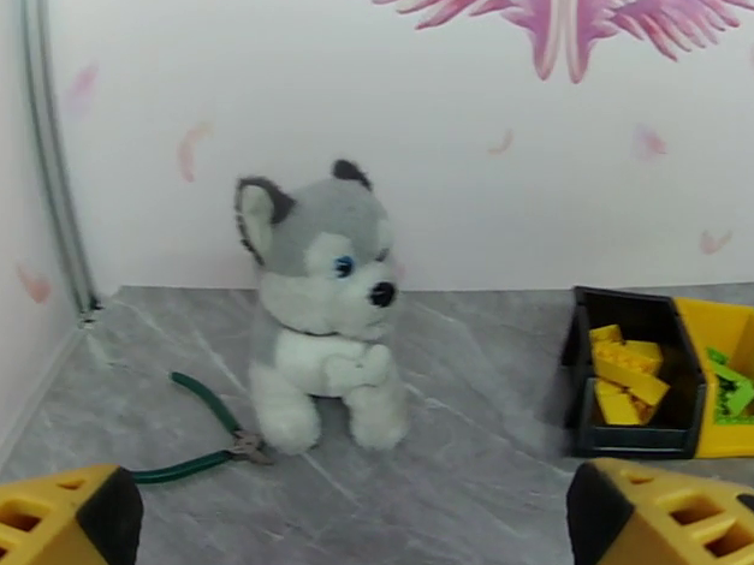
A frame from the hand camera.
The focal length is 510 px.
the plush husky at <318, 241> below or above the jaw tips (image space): above
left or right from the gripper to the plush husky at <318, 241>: left
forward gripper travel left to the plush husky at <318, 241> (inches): 9
